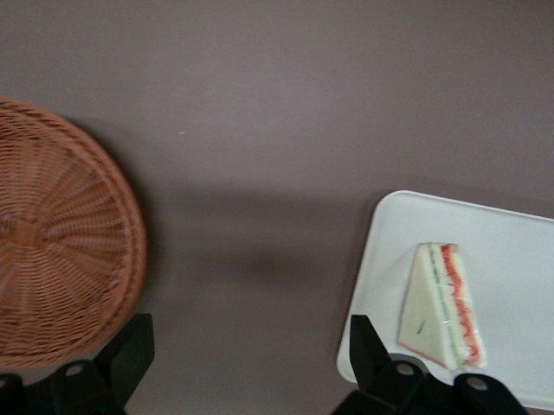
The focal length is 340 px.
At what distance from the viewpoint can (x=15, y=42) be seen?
36.2cm

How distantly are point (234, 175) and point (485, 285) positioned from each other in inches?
14.04

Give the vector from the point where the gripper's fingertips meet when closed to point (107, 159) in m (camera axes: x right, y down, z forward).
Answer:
(-0.160, -0.105, 0.172)

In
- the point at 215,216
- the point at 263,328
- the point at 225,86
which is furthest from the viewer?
the point at 263,328

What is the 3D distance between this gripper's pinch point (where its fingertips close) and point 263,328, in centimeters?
29.4

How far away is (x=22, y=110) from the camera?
0.33 metres

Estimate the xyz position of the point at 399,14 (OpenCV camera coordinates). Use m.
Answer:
(0.134, -0.221, 0.372)

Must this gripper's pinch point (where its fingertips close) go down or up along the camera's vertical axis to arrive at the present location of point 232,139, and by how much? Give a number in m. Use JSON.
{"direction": "up", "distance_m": 0.137}

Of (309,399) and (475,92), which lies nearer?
(475,92)

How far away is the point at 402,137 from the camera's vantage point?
39.9 centimetres

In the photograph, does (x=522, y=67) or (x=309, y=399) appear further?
(x=309, y=399)

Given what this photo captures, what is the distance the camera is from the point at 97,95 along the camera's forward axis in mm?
375

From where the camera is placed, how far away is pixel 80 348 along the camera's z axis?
1.237ft

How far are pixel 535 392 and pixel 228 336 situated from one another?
1.445 feet

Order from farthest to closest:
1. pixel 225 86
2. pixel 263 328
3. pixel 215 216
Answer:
pixel 263 328 > pixel 215 216 > pixel 225 86

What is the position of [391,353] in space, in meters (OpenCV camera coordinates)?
(0.152, 0.191, 0.451)

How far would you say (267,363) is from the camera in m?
0.45

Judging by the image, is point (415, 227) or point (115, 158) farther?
point (415, 227)

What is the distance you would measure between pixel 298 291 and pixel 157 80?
302 mm

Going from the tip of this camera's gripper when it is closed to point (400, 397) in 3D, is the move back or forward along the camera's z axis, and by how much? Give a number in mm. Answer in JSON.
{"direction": "back", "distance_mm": 73}

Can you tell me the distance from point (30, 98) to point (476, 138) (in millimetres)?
517

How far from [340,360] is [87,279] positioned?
1.104 ft

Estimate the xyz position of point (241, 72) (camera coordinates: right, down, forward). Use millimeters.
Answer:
(-43, -158, 377)

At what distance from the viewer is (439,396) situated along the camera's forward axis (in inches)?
3.89

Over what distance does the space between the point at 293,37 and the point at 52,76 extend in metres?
0.27

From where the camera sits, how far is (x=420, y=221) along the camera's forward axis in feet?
1.37

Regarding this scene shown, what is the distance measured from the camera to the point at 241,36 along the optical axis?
1.213ft
